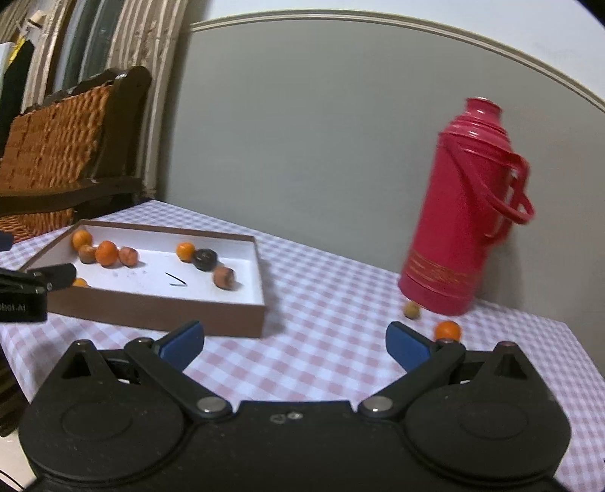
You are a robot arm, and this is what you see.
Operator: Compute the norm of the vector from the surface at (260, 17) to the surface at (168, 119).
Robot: The estimated distance from the surface at (168, 119) to the surface at (260, 17) is 15.7 inches.
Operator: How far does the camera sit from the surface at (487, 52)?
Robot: From where the picture was taken, the surface at (487, 52) is about 14.4 inches away.
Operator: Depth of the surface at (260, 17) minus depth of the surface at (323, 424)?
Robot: Behind the surface at (323, 424), at a greater camera distance, sits the surface at (260, 17), by 18.5 inches.
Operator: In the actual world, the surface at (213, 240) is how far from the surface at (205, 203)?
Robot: The 3D distance between the surface at (213, 240) and the surface at (205, 203) comes to 12.4 inches.
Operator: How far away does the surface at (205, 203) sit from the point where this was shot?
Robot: In camera coordinates, the surface at (205, 203) has a depth of 28.8 inches.
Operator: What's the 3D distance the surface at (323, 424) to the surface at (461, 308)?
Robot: The vector from the surface at (323, 424) to the surface at (461, 308) has a length of 18.1 inches.
